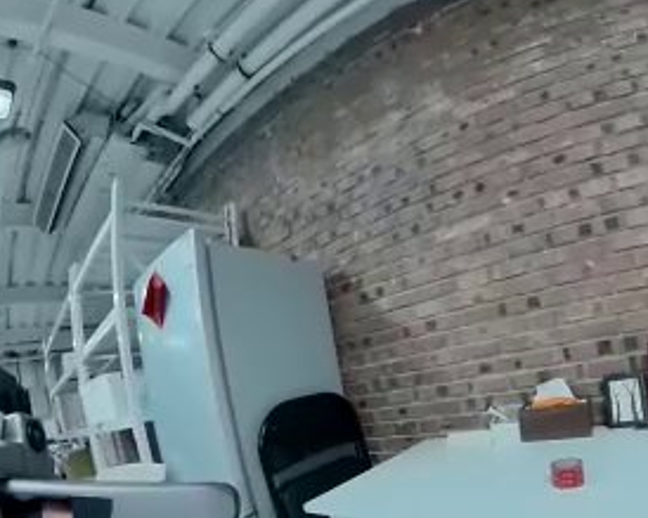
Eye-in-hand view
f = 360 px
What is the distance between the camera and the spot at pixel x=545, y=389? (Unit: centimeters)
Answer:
85.0
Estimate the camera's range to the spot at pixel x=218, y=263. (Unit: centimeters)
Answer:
114.3
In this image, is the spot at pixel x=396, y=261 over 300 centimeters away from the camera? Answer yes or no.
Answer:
no
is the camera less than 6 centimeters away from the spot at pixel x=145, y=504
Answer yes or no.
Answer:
no
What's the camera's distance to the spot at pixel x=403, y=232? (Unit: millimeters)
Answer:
1320
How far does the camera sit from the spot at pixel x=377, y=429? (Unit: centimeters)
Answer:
127.0
